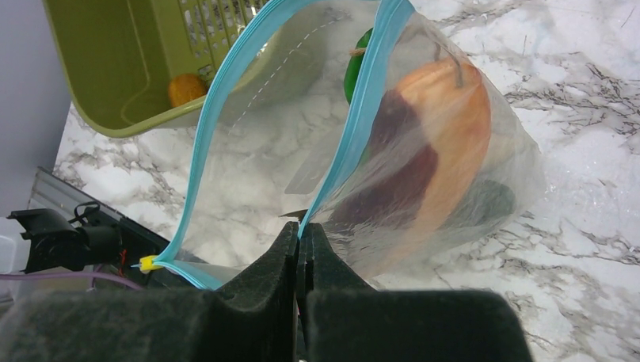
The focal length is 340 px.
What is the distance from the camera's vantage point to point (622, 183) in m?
0.307

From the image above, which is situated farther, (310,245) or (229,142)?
(229,142)

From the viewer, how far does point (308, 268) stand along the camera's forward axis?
0.092 m

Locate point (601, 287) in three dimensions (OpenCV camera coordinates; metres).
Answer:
(0.256, 0.096, 0.307)

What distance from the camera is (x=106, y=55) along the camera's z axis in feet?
1.467

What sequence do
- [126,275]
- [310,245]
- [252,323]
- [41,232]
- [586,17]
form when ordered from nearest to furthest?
[252,323], [310,245], [586,17], [41,232], [126,275]

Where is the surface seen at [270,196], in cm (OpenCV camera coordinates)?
(-6.7, 2.0, 46.2)

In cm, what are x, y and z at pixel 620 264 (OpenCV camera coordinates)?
(26.9, 7.5, 30.3)

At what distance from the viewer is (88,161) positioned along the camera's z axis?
63.8 cm

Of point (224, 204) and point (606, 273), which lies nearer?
point (606, 273)

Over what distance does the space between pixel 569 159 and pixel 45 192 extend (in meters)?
0.876

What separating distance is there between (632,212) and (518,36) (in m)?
0.199

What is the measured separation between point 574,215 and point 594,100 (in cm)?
11.0

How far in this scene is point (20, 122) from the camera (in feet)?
2.128

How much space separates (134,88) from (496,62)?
452mm

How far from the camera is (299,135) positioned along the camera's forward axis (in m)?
0.448

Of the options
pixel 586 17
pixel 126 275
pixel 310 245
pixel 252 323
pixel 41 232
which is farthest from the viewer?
pixel 126 275

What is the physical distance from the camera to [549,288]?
0.324 metres

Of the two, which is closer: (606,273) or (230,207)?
(606,273)

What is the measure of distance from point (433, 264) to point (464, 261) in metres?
0.032

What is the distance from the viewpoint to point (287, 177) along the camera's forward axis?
17.75 inches

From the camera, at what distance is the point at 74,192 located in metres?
0.648

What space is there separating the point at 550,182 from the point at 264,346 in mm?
362
